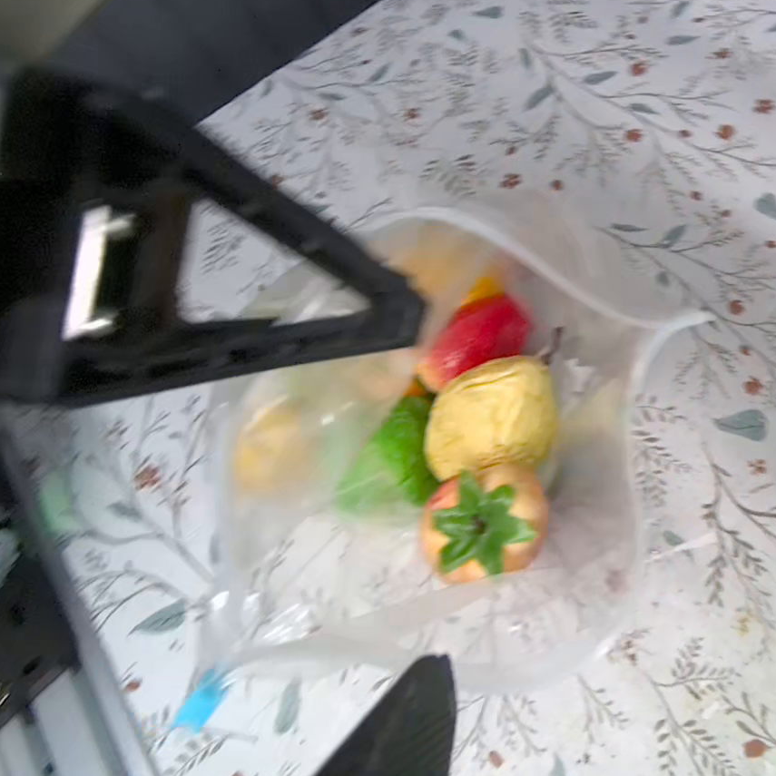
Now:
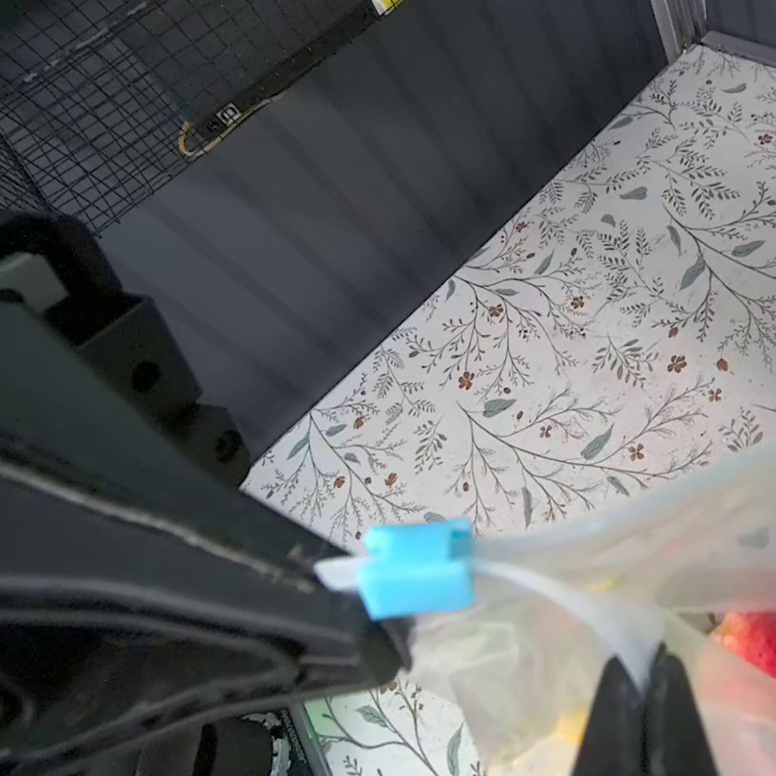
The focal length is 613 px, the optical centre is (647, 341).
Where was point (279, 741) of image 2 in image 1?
[1, 535]
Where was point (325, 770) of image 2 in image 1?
[60, 565]
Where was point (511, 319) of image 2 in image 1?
[334, 124]
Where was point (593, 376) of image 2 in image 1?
[419, 186]
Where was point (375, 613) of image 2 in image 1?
moved
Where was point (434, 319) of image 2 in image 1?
[244, 118]
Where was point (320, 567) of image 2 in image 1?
moved
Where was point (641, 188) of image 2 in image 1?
[497, 7]
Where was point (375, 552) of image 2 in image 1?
moved
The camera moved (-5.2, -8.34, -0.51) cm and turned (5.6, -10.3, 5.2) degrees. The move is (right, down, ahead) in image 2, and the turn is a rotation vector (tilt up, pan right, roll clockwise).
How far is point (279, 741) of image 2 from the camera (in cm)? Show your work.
In image 1: (1, 535)
Lens distortion: small, but non-square pixels can throw off triangulation
Depth ≈ 43.6 cm
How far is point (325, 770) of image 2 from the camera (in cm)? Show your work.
In image 1: (60, 565)
Lens distortion: small, but non-square pixels can throw off triangulation
Depth ≈ 43.2 cm
